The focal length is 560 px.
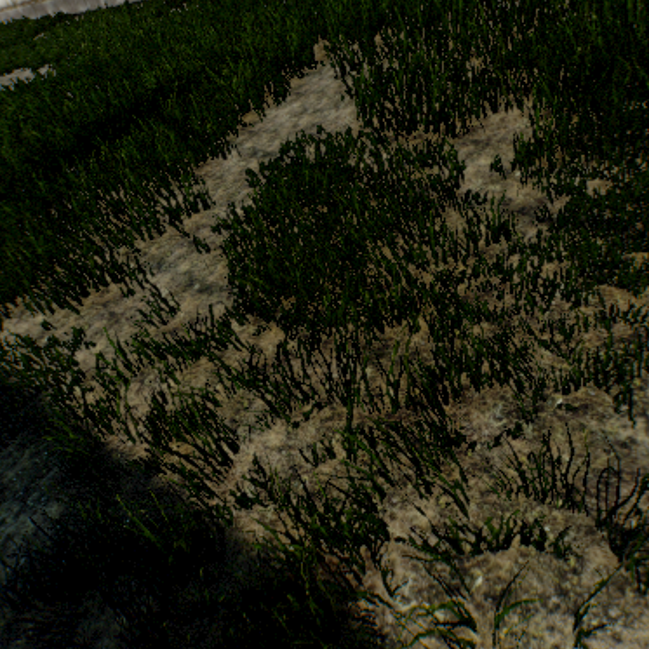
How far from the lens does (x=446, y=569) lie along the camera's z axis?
2.59 metres

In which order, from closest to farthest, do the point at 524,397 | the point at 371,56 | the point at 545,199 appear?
the point at 524,397, the point at 545,199, the point at 371,56

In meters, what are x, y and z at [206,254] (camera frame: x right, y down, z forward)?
(-1.08, -0.65, 5.04)

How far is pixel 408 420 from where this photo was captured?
10.4ft

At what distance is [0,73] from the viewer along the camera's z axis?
14761 mm

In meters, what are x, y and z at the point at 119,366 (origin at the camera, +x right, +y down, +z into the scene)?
(-1.57, 0.30, 4.30)

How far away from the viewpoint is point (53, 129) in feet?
27.0

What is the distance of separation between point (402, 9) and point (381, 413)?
6342 mm

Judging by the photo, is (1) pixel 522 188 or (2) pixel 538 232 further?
(1) pixel 522 188

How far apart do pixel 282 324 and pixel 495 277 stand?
1.48 m

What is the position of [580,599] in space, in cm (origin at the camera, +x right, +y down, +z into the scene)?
(102, 109, 235)

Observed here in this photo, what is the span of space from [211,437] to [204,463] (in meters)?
0.29

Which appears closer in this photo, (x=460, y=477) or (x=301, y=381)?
(x=460, y=477)

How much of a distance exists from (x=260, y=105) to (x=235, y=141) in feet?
1.99

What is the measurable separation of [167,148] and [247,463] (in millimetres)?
4949

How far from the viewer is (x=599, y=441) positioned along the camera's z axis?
9.05 ft

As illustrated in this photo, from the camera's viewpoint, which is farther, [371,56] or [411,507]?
[371,56]

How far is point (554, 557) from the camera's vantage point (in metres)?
2.48

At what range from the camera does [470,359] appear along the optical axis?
3060mm

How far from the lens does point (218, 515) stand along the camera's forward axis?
289 cm

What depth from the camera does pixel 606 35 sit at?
4720 millimetres

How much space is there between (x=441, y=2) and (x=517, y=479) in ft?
22.1

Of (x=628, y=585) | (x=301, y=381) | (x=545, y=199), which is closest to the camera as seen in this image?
(x=628, y=585)
